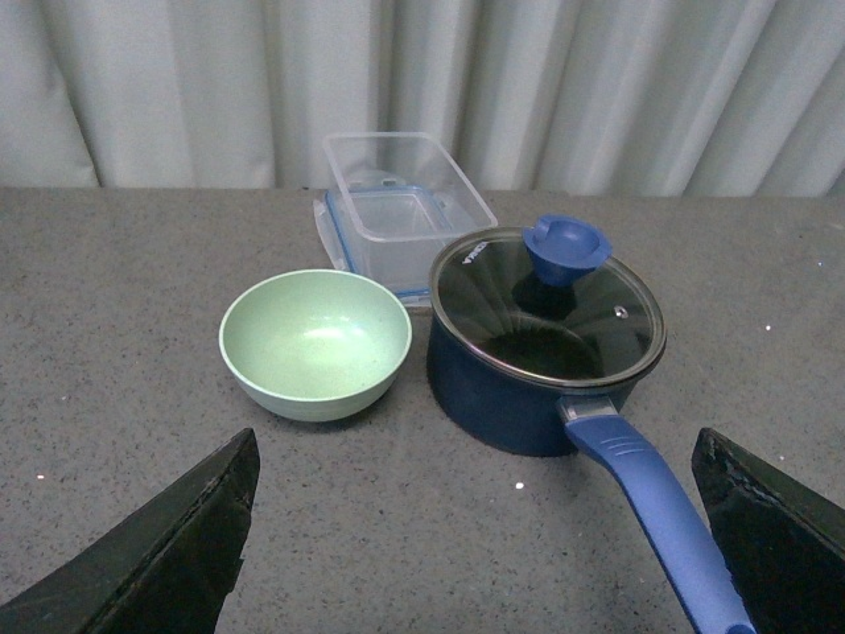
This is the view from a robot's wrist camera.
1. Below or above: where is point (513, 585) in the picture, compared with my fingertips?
below
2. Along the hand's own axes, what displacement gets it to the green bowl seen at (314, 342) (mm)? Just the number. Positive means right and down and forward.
-97, 157, 284
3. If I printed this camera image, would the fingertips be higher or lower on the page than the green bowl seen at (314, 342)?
lower
